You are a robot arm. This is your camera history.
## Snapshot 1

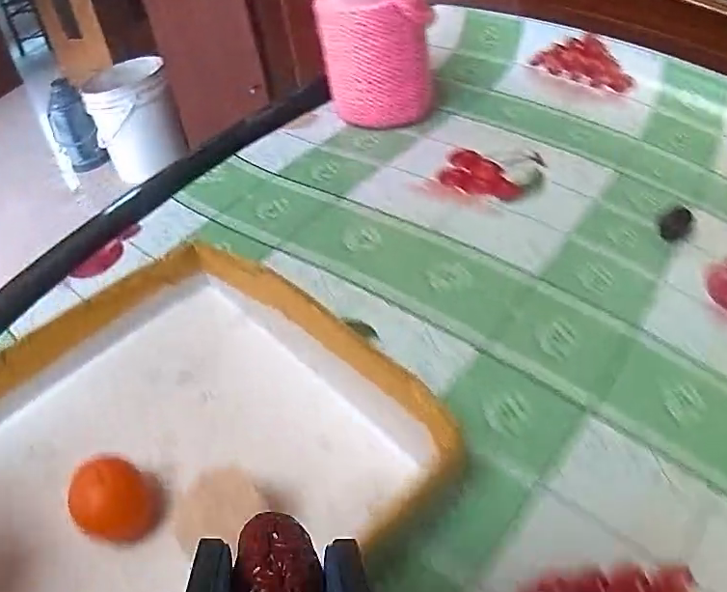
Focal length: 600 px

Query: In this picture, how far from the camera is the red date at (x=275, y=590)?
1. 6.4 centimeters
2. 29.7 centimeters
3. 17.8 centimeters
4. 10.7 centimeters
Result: 4
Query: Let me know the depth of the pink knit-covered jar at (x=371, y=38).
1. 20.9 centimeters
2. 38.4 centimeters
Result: 2
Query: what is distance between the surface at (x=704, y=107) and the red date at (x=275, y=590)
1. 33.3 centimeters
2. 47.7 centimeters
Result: 2
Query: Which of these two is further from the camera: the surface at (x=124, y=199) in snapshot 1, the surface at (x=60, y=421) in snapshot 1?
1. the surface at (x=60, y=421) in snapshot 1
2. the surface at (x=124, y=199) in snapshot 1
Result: 2
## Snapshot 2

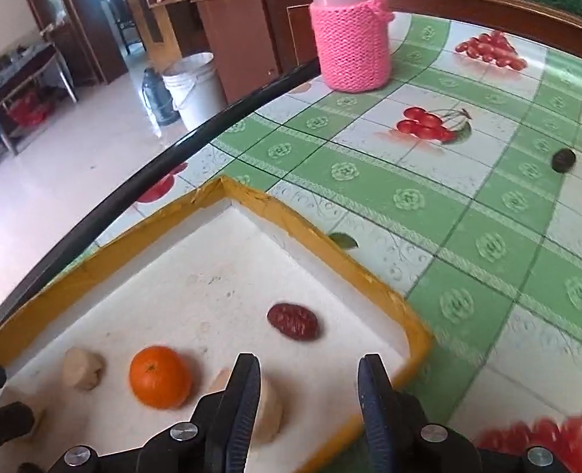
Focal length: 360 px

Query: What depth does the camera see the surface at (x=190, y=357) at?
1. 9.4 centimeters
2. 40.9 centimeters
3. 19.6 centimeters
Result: 3
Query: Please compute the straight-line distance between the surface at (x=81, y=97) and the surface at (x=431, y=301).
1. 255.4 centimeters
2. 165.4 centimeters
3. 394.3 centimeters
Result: 3
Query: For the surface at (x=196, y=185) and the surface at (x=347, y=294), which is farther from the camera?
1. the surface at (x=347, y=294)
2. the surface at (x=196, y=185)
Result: 2
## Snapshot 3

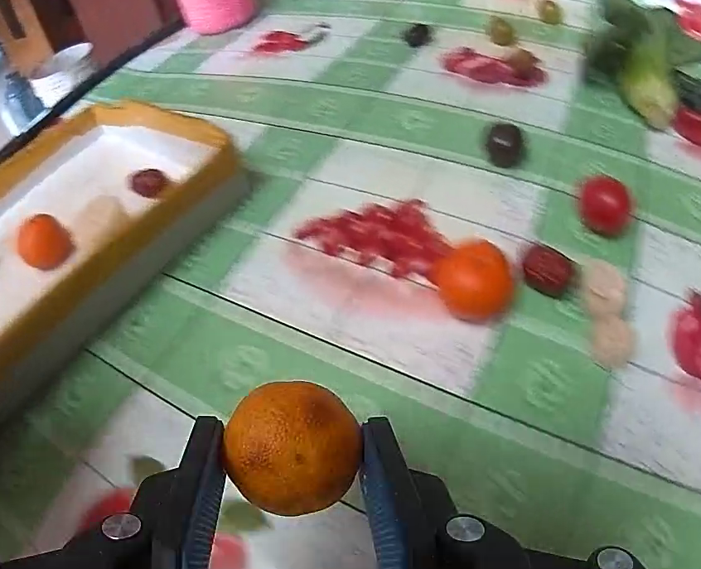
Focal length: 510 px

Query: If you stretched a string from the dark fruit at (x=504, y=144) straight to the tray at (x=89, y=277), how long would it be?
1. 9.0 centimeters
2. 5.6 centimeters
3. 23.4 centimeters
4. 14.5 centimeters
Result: 3
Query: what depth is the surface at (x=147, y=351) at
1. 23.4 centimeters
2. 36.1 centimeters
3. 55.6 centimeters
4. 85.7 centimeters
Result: 1
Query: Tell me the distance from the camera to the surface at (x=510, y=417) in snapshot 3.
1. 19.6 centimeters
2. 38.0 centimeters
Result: 1
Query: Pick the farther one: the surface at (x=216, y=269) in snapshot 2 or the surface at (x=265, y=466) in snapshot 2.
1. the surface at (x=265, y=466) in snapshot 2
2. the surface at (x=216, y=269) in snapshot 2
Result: 2
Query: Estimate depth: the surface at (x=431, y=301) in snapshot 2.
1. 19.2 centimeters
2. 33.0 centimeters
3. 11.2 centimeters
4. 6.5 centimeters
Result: 1
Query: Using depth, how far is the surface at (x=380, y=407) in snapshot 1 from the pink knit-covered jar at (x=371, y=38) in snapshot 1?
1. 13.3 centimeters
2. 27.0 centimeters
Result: 2
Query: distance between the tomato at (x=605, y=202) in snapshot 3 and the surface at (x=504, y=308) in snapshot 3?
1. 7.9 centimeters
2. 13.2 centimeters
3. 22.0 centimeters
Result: 1
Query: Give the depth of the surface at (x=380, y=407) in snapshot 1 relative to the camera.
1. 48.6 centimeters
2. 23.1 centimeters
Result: 2
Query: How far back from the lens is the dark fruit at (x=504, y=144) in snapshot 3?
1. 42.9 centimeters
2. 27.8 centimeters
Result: 2
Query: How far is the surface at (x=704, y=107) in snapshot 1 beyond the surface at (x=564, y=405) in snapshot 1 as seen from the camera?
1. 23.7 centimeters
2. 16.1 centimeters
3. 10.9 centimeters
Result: 2
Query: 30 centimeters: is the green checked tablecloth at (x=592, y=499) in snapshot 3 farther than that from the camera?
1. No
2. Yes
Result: 1
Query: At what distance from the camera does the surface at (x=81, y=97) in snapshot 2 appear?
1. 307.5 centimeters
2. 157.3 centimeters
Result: 1
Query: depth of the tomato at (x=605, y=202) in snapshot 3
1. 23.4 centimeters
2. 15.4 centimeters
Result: 1
